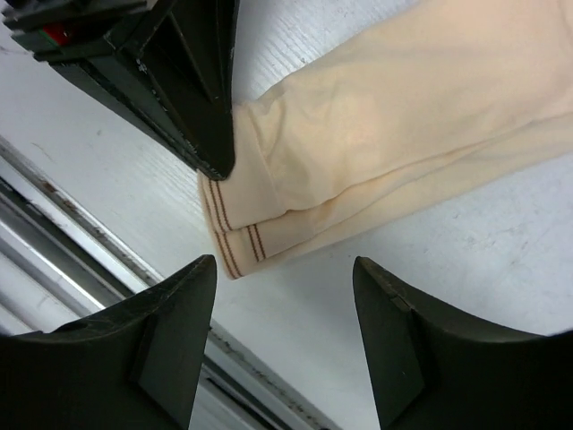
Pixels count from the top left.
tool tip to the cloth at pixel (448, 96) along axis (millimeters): 80
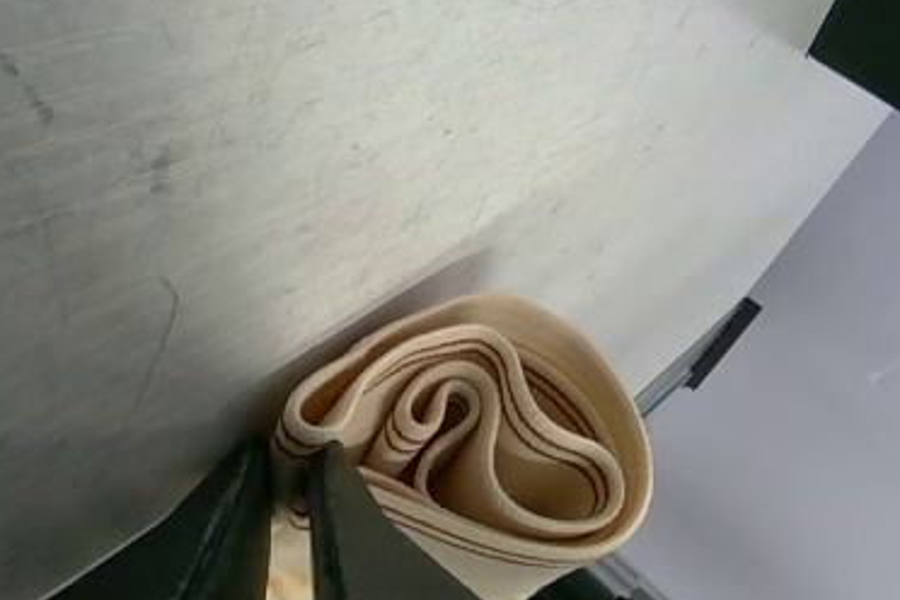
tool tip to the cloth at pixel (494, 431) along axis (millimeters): 7
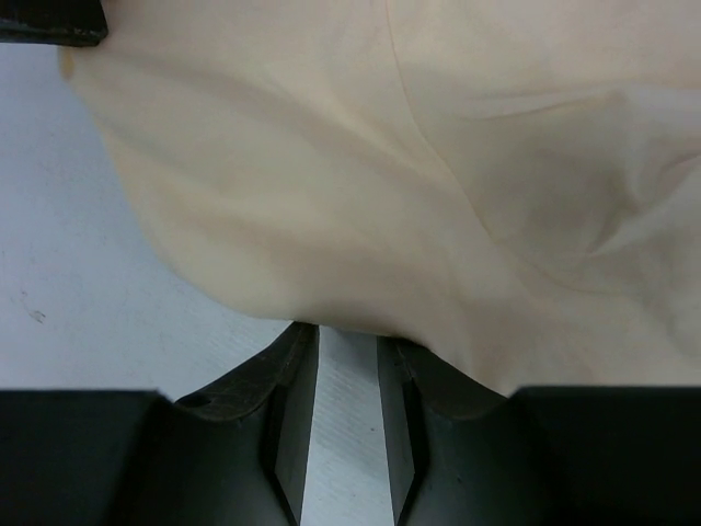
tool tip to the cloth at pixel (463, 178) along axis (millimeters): 18
